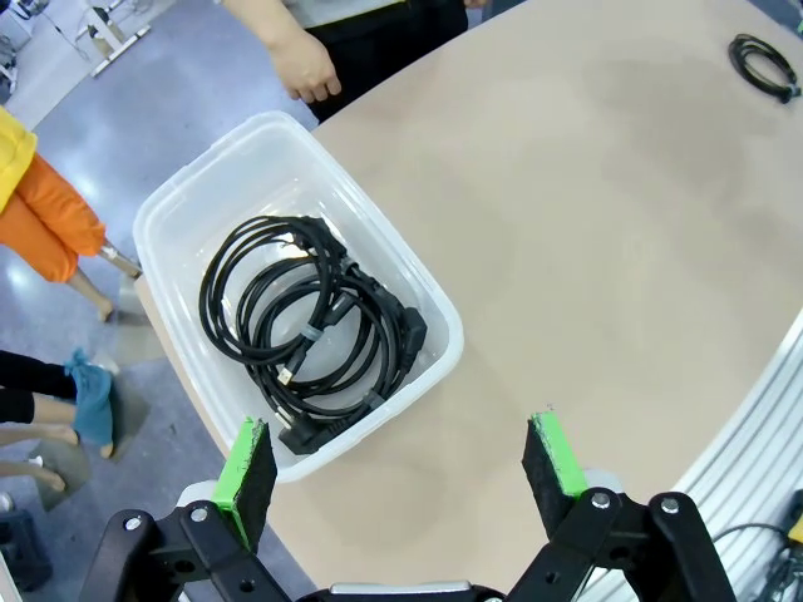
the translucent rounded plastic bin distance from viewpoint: 19.3in
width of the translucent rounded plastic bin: 8.4in
